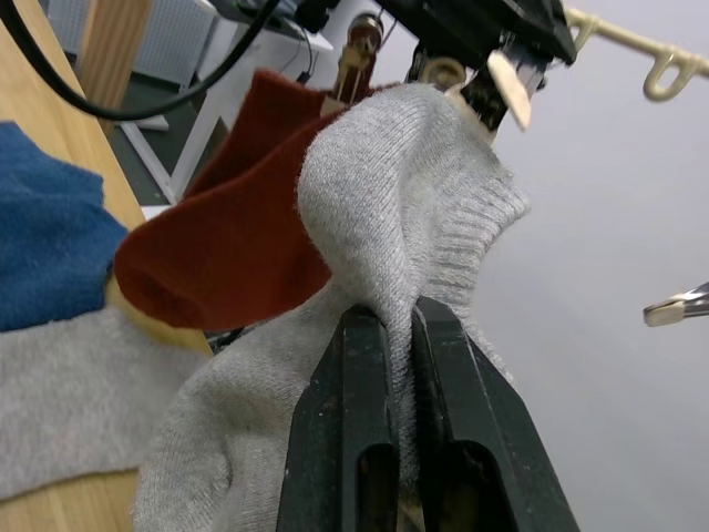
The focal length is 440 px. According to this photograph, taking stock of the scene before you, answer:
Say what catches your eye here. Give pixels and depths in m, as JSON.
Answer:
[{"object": "light grey knit ankle sock", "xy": [410, 200], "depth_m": 0.110}]

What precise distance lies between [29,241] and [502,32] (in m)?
0.282

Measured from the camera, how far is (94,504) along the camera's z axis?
0.648 feet

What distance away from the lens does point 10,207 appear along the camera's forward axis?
270mm

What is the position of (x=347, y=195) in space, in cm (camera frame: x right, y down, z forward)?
(-0.2, -1.3, 8.6)

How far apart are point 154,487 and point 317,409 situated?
74 mm

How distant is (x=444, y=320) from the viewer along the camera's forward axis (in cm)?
8.0

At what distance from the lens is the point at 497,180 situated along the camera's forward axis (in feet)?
0.411

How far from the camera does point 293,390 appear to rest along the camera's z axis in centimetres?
10.4

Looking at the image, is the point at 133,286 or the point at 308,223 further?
the point at 133,286

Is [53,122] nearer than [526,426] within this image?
No

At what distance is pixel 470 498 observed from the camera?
0.205ft

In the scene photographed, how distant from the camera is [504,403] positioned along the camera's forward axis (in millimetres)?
67

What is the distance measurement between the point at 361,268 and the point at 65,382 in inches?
8.40

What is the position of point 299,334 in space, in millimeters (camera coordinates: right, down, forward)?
(-14, 18, 108)

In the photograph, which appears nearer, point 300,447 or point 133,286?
point 300,447

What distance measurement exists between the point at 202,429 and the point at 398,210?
0.077 m

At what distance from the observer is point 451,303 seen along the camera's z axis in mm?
105
